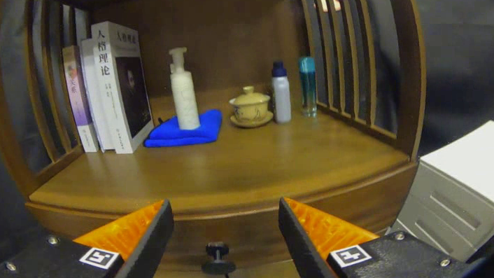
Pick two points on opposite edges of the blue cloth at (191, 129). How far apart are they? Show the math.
True size ≈ 13.6 cm
Opposite edges: (149, 137), (220, 124)
Apparent size = √((220 − 149)² + (137 − 124)²) = 72 px
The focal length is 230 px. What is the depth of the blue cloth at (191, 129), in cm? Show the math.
Depth = focal length × true size / apparent size = 230 × 13.6 / 72 = 43.4 cm
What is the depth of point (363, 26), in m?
0.269
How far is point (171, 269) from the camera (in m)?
0.214
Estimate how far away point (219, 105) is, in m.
0.539
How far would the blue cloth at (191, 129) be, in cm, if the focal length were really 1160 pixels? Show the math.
Depth = focal length × true size / apparent size = 1160 × 13.6 / 72 = 219.1 cm
